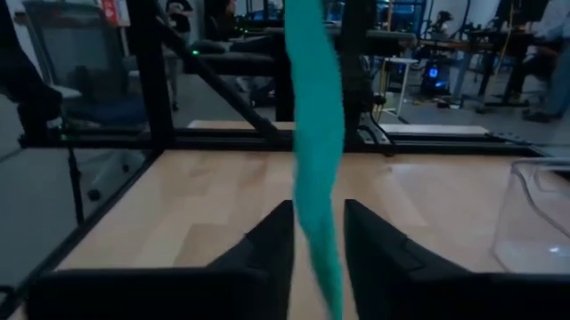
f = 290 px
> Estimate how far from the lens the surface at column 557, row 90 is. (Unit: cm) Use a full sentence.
The surface at column 557, row 90 lies at roughly 359.2 centimetres from the camera.
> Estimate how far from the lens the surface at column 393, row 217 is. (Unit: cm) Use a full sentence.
The surface at column 393, row 217 lies at roughly 39.0 centimetres from the camera.
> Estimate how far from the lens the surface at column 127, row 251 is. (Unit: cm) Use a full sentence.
The surface at column 127, row 251 lies at roughly 32.0 centimetres from the camera.
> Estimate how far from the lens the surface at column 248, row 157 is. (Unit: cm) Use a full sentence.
The surface at column 248, row 157 lies at roughly 54.9 centimetres from the camera.
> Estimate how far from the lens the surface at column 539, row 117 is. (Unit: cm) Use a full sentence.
The surface at column 539, row 117 lies at roughly 374.5 centimetres from the camera.
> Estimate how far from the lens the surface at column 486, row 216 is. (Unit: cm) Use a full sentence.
The surface at column 486, row 216 lies at roughly 39.6 centimetres from the camera.
